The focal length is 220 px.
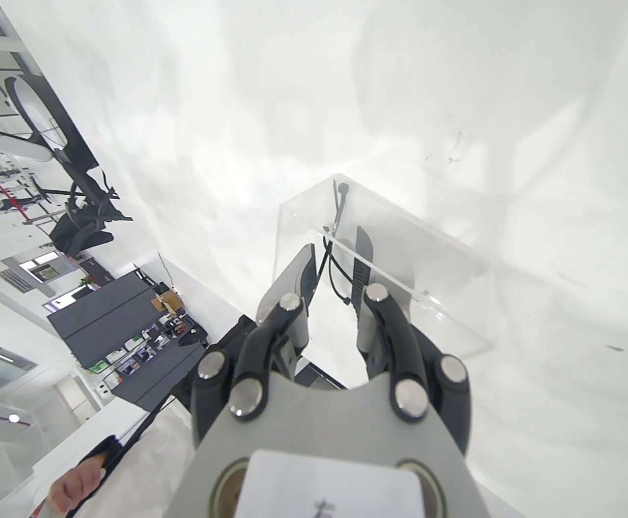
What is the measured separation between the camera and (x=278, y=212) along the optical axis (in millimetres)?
162

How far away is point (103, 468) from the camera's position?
23.33 inches

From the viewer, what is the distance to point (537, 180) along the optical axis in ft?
0.243

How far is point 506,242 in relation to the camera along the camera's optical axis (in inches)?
3.50

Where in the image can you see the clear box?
[440,275]

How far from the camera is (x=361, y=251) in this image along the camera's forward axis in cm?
10.6

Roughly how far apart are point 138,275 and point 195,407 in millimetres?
5507

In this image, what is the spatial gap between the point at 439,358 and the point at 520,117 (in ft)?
0.262

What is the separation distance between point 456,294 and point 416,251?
0.096ft

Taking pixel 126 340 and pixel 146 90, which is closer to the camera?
pixel 146 90

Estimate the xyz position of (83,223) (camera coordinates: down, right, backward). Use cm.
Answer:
(-15.3, -202.3, -177.3)

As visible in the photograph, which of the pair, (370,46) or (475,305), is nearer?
(370,46)

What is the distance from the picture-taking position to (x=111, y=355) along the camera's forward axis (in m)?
3.782

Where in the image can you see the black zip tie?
(339, 215)

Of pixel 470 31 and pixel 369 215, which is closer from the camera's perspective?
pixel 470 31

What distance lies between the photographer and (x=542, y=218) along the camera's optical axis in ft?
0.258

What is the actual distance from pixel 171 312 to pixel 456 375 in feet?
16.478

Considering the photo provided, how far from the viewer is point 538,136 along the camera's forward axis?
69 mm

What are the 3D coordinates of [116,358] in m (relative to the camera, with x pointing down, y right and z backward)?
(2.012, -3.749, -3.786)
